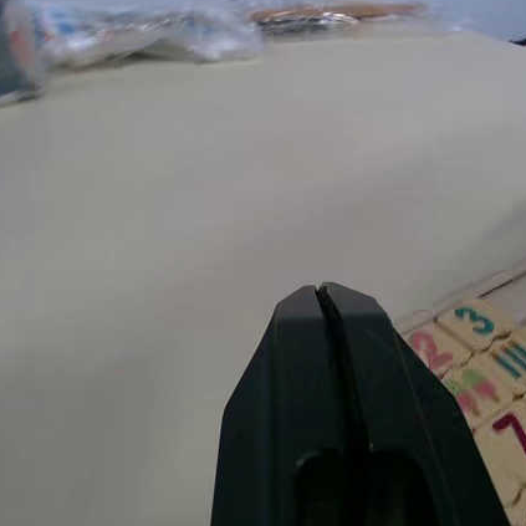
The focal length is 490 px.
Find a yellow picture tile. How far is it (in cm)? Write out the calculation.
Location: (474, 321)
Endpoints: (454, 306), (497, 337)
Span in the image = √((497 − 454)² + (337 − 306)²) = 53 px
Physical span ≈ 2.7 cm
Depth = focal length × physical span ÷ span in the image = 490 × 2.7 ÷ 53 = 25.0 cm
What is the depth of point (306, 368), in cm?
6.8
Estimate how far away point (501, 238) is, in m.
0.33
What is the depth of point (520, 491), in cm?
19.0
